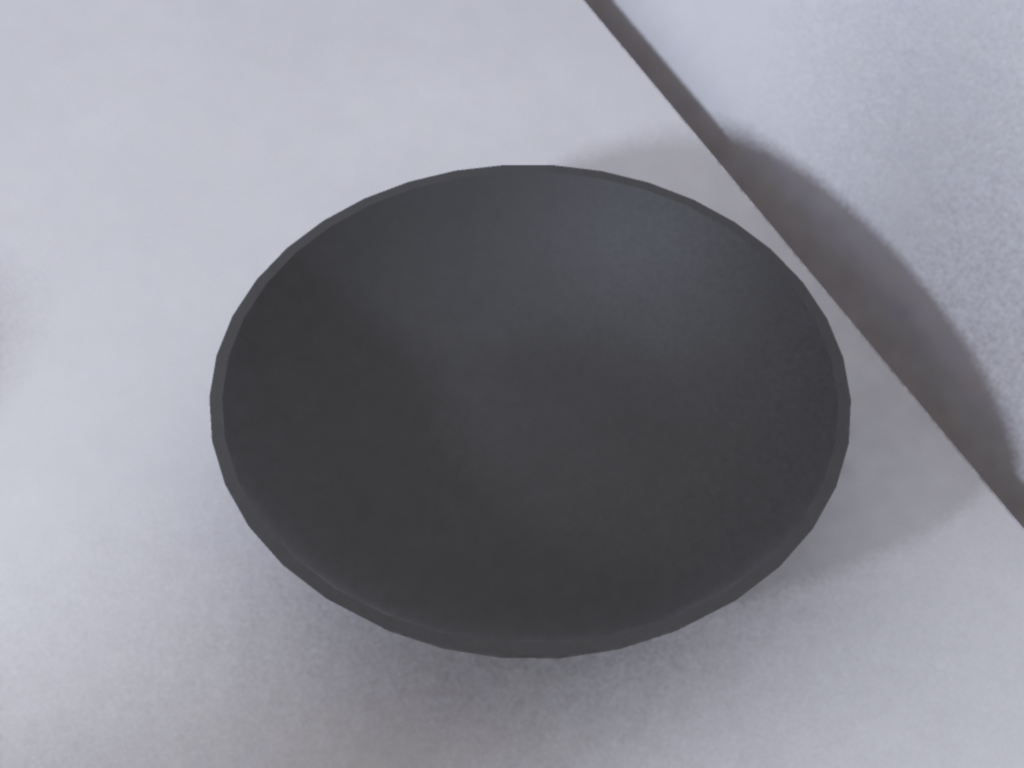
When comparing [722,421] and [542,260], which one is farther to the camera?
[542,260]

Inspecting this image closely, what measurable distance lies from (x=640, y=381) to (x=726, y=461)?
3.6 centimetres

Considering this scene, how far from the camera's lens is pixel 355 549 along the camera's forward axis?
1.207 ft

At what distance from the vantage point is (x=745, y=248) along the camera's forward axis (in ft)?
1.312

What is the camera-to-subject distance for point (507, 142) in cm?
47.9

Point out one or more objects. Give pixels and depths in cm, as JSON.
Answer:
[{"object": "bowl", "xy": [530, 410], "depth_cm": 40.5}]

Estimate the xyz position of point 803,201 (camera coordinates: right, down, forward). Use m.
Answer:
(0.086, -0.054, 0.462)

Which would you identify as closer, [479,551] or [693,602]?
[693,602]

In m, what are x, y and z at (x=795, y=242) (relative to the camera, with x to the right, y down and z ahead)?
(0.086, -0.043, 0.474)

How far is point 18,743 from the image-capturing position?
347mm

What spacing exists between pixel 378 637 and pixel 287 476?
0.145 ft

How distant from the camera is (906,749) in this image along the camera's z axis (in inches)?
13.66

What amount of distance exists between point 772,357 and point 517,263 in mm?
75

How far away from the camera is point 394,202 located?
41.1 centimetres

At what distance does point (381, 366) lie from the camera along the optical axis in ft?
1.342

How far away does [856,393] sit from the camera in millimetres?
414

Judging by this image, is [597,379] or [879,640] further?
[597,379]

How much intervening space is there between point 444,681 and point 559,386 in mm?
90
